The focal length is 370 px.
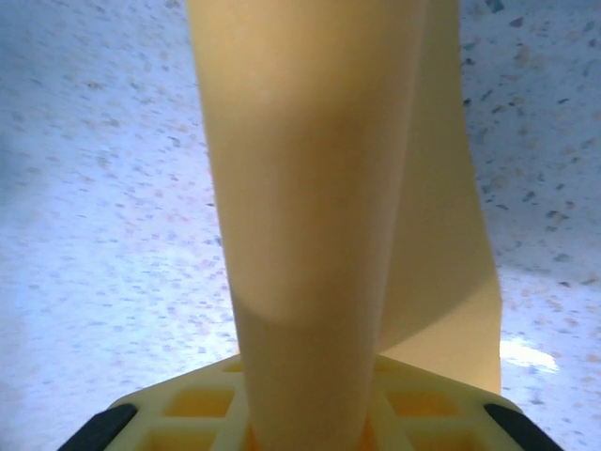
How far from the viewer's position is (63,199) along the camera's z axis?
0.195 m

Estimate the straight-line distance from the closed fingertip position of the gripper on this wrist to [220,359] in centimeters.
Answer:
9.8

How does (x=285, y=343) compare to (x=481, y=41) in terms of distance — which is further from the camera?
(x=481, y=41)

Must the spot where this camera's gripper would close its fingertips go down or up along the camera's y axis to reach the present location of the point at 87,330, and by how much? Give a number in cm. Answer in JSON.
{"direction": "down", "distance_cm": 2.6}

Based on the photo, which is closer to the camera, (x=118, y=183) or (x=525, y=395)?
(x=525, y=395)

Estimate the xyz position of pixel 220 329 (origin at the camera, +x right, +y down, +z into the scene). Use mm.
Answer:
(-38, 47, 172)

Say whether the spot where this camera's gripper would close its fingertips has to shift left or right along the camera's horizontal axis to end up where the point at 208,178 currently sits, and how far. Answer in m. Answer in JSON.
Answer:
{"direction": "left", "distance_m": 0.040}

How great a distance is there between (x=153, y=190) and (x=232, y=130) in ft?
0.460

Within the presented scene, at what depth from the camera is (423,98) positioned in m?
0.105

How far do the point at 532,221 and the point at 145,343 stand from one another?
18.9 centimetres

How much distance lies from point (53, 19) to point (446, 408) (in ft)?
0.692

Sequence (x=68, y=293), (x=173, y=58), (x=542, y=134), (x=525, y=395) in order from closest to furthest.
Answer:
1. (x=542, y=134)
2. (x=525, y=395)
3. (x=173, y=58)
4. (x=68, y=293)

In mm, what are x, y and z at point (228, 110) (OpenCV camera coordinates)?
(-8, -12, 39)

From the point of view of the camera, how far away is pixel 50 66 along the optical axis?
0.172 meters

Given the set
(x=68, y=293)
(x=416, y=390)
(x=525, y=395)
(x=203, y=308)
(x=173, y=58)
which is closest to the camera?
(x=416, y=390)

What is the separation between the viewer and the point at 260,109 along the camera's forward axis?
0.121 feet

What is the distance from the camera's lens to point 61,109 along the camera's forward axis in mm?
177

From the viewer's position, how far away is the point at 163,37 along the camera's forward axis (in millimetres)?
142

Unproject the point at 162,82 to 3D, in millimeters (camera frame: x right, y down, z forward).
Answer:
(-56, -60, 148)

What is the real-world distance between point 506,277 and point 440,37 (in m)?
0.074

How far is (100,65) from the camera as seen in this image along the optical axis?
159 millimetres

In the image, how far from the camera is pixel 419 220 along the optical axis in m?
0.113

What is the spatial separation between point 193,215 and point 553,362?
14.2 centimetres

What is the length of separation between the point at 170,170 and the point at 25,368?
0.221 meters

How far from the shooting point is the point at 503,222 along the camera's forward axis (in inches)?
4.33

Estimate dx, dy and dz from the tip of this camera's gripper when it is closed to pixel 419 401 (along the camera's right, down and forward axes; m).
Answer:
(0.021, -0.001, -0.022)

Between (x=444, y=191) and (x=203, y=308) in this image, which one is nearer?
(x=444, y=191)
